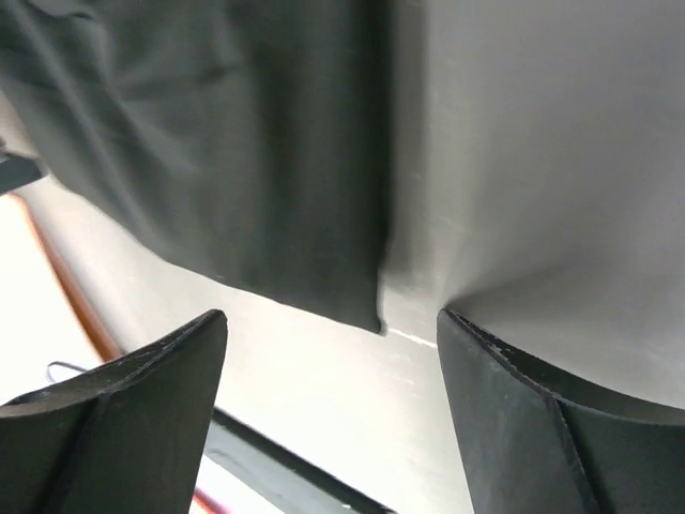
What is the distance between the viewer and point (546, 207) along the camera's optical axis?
108 millimetres

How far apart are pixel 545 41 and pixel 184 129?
0.14m

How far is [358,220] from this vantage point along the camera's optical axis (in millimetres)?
144

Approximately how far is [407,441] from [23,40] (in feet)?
0.93

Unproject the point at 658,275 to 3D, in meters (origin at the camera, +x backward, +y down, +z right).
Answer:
(-0.101, 0.004, 0.077)

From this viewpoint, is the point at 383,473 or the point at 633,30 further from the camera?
the point at 383,473

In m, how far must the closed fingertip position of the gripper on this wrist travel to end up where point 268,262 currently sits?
0.05

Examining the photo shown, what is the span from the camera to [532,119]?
0.10 metres

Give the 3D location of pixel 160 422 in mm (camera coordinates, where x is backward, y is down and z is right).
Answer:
(-91, 36, -40)

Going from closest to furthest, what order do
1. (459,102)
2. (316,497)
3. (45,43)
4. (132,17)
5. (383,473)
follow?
1. (459,102)
2. (132,17)
3. (45,43)
4. (383,473)
5. (316,497)

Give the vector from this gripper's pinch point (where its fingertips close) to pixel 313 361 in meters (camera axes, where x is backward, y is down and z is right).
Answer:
(-0.079, 0.034, -0.012)

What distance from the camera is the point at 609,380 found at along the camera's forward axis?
0.13 m

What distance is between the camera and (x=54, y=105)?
0.23m

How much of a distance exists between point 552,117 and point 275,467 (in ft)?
1.23

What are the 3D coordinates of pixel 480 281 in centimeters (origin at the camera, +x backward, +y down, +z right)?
(-13.3, 0.6, 4.4)

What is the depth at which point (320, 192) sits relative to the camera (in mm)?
145

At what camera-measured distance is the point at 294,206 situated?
15.6cm

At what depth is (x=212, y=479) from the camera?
581 mm

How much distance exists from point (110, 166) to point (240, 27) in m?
0.14

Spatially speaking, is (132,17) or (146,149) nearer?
(132,17)

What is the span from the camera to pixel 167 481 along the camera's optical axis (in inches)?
3.78

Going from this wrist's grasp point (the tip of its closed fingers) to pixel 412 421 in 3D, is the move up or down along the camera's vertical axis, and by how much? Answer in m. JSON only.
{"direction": "down", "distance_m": 0.058}

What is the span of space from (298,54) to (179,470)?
11.6 cm

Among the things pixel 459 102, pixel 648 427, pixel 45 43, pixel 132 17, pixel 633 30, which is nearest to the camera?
pixel 648 427

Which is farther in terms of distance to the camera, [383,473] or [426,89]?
[383,473]

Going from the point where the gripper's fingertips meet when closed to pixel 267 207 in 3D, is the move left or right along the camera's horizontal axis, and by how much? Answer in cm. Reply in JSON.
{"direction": "left", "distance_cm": 2.6}

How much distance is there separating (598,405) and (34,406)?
93 mm
